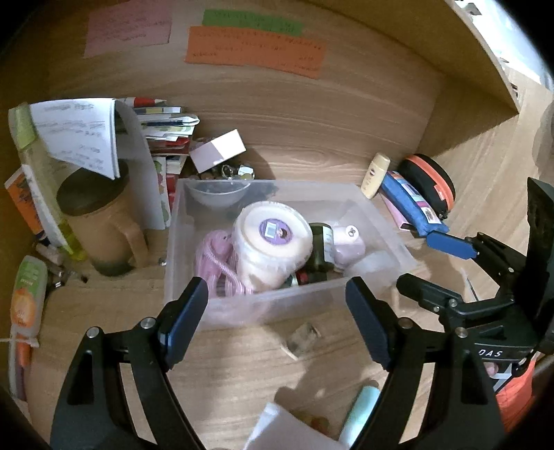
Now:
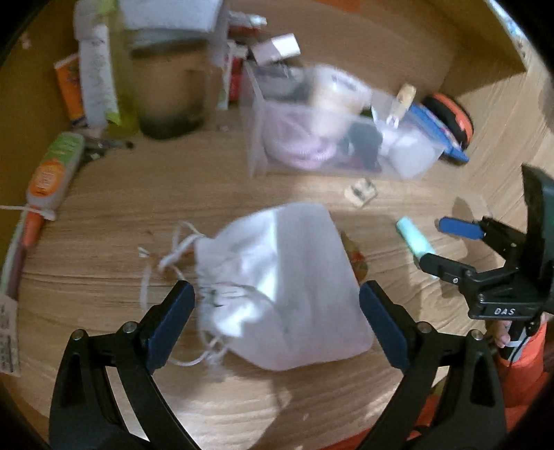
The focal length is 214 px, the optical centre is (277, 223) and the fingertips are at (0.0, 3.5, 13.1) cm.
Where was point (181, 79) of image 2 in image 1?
[106, 231]
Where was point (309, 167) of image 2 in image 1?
[244, 322]
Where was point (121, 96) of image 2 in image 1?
[66, 229]
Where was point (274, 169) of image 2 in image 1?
[208, 328]
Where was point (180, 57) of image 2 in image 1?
[97, 213]
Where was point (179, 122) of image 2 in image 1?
[118, 265]
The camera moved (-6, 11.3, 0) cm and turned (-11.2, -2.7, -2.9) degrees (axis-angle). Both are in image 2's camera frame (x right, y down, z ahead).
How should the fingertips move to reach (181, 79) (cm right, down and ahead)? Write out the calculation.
Same point in image 1: (106, 231)
Lens distortion: too large to triangulate
Estimated depth ≈ 15.9 cm
Right of the camera ≈ -9.4 cm
Down from the camera ≈ -14.3 cm
From the fingertips = (right, down, depth) - fingertips = (-9.4, -14.3, 15.9) - (0.0, 3.5, 13.1) = (-9.4, -17.8, 2.8) cm
Is that point where the fingertips would close? no
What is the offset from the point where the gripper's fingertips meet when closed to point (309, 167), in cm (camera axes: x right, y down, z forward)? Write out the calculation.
Same point in image 1: (244, 322)
Lens distortion: too large to triangulate
Estimated depth ≈ 20.8 cm
Right of the camera ≈ 3.3 cm
Down from the camera ≈ -5.7 cm
From the fingertips = (right, down, depth) - fingertips = (3.3, -5.7, 20.8) - (0.0, 3.5, 13.1) = (3.3, -9.2, 7.7) cm
Is that point where the fingertips would close? no
